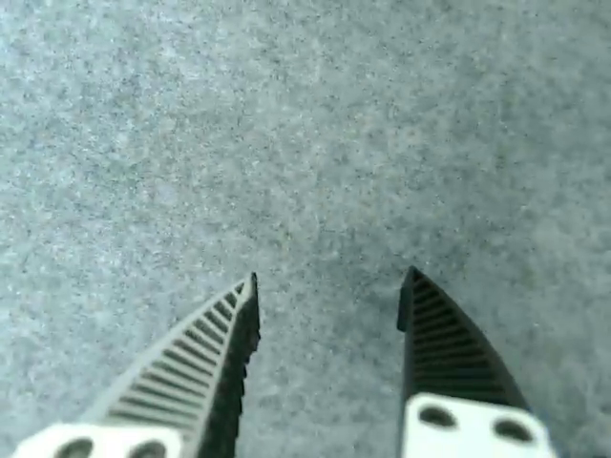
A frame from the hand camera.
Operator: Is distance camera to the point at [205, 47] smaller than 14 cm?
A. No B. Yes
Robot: A. No
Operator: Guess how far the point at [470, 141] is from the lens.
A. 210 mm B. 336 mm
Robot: A. 210 mm
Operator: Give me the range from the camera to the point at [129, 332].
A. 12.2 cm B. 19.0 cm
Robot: B. 19.0 cm
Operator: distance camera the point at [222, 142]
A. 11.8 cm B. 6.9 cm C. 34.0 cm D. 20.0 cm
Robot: D. 20.0 cm
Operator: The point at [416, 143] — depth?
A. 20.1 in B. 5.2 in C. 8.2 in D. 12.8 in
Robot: C. 8.2 in
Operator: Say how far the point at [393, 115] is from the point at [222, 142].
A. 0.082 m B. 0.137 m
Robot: A. 0.082 m
